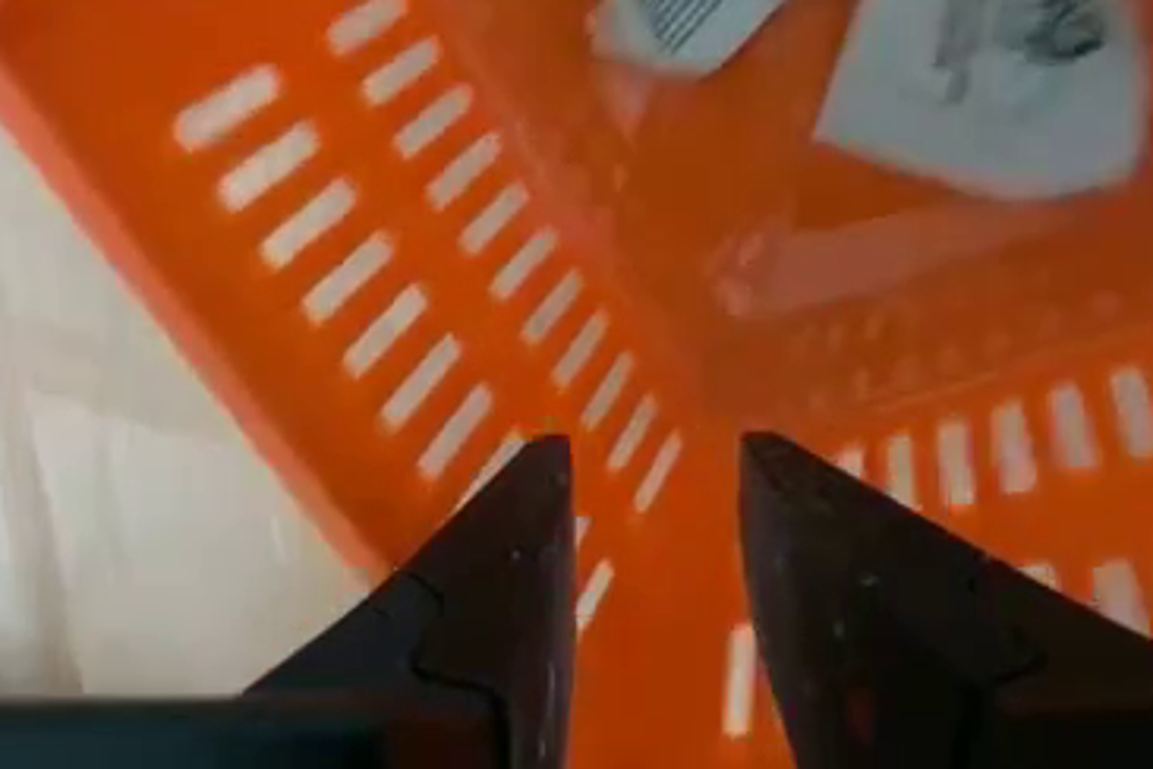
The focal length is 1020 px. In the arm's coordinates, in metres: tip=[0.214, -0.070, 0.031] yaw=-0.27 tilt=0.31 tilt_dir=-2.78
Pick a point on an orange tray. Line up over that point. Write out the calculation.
Orange tray: pixel (578, 184)
Where the gripper would land: (693, 307)
Offset right in the image ≈ -0.017 m
Offset up in the image ≈ 0.016 m
Image right, in the arm's axes = (cos(yaw), sin(yaw)) = (cos(-0.27), sin(-0.27)) = (0.964, -0.267)
Image up, in the arm's axes = (-sin(yaw), cos(yaw)) = (0.267, 0.964)
Move = offset right × image right + offset up × image up = -0.017 × (0.964, -0.267) + 0.016 × (0.267, 0.964) = (-0.012, 0.020) m
New position = tip + move = (0.214, -0.070) + (-0.012, 0.020) = (0.202, -0.050) m
Length of the move = √((-0.012)² + 0.020²) = 0.023 m
Lined up to begin with (within 0.02 m)? 0.023 ≥ 0.02, so no
